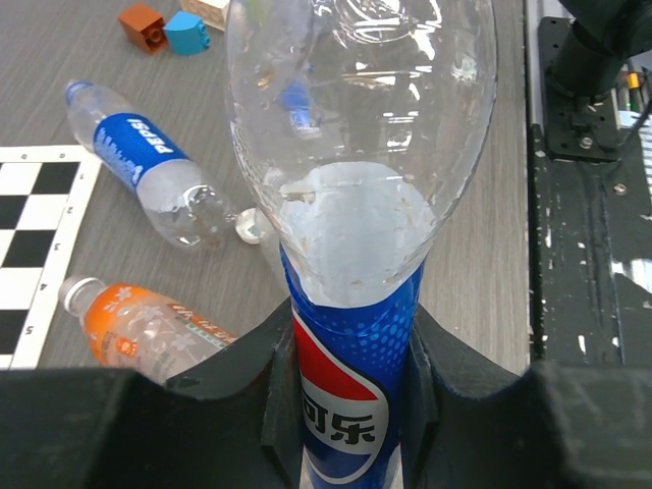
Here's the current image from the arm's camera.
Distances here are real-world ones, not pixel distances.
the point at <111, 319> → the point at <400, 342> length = 26.0 cm
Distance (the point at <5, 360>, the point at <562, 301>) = 44.5 cm
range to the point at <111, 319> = 30.1 cm
